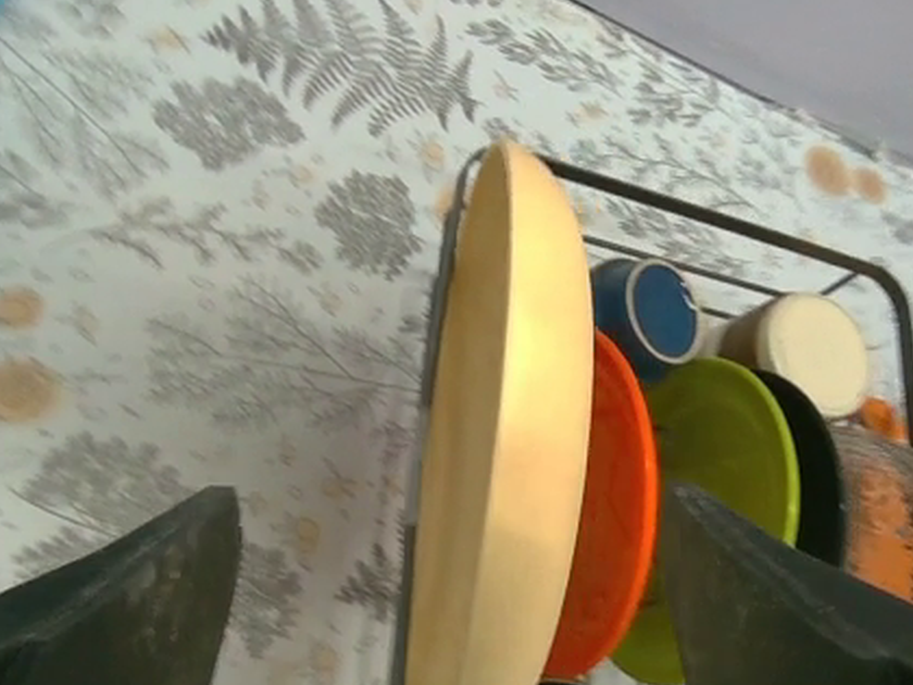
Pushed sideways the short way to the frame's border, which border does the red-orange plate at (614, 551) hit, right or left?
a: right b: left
a
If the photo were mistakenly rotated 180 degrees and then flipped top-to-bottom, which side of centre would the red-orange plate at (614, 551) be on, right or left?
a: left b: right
a
